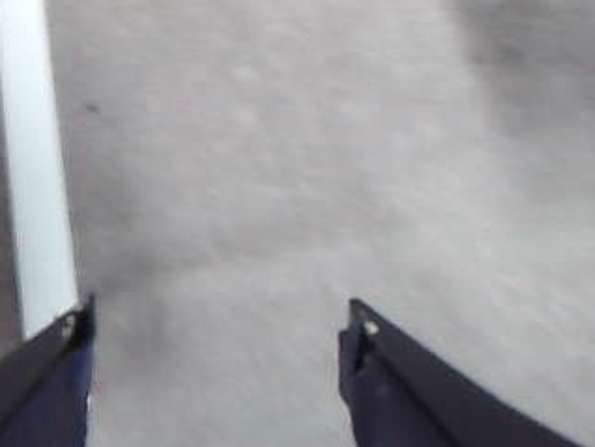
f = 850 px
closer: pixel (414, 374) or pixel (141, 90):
pixel (414, 374)
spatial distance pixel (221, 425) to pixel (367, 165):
5 inches
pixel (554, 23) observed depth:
18 inches
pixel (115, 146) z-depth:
13 inches
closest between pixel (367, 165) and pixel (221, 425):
pixel (221, 425)
